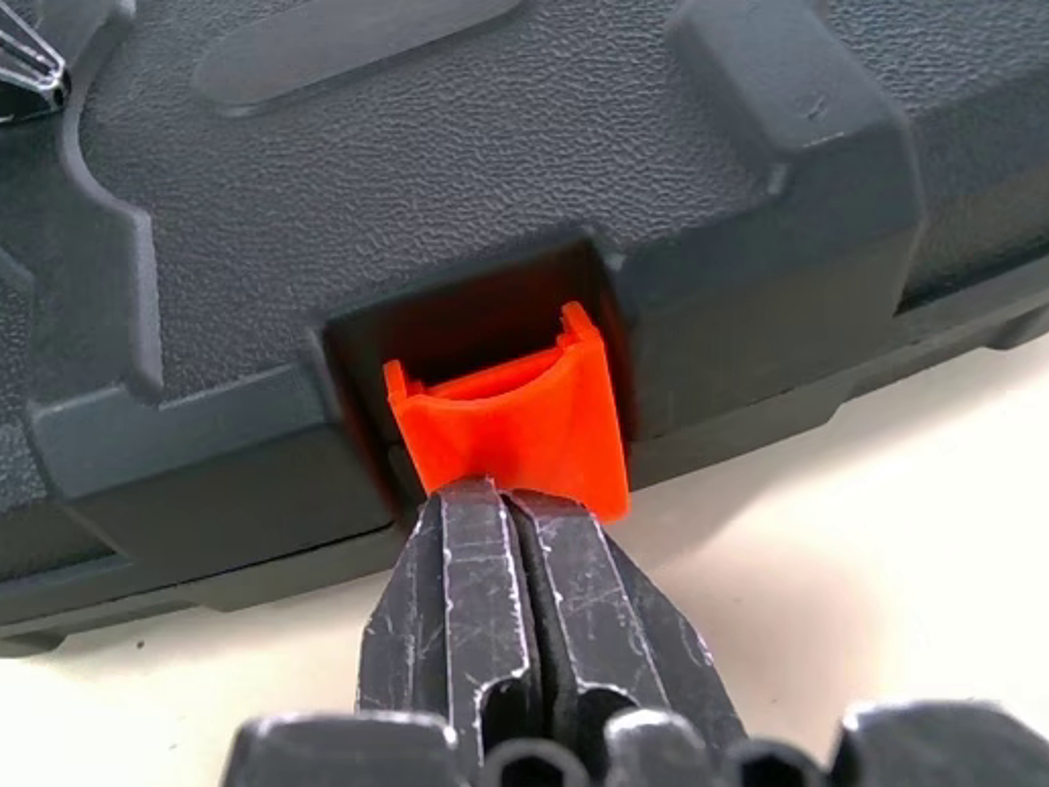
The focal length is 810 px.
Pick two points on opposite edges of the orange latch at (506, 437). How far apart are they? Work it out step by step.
True size ≈ 2.7 cm
Edge pixels: (416, 467), (617, 402)
Size in the image = √((617 - 416)² + (467 - 402)²) = 211 px
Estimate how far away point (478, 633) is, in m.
0.067
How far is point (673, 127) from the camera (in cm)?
10.1
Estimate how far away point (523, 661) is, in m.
0.064
